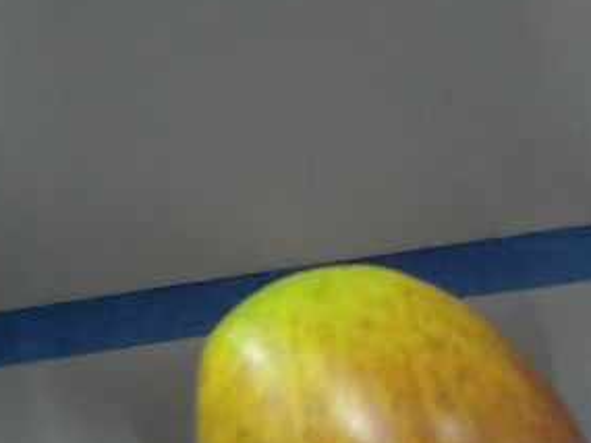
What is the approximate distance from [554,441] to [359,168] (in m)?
0.057

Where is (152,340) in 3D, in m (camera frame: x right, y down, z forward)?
(-0.024, 0.020, 0.165)

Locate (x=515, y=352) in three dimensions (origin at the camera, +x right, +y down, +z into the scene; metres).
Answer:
(0.032, 0.019, 0.137)

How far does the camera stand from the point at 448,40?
159 mm

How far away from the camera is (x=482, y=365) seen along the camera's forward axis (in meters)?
0.128

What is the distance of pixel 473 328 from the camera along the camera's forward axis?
13.5cm

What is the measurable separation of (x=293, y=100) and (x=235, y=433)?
0.194 feet

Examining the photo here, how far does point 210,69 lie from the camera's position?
0.525 feet

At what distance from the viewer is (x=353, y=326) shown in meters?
0.127

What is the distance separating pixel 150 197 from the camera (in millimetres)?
163

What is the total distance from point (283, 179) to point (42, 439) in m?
0.060

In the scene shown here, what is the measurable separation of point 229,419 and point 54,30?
72mm

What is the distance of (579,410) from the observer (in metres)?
0.166

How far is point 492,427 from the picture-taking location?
12.2 cm

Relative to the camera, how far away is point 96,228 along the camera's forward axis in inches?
6.43

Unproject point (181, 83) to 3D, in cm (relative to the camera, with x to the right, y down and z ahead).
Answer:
(-1.9, -2.3, 16.0)

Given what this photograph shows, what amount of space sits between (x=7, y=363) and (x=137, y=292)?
0.97 inches
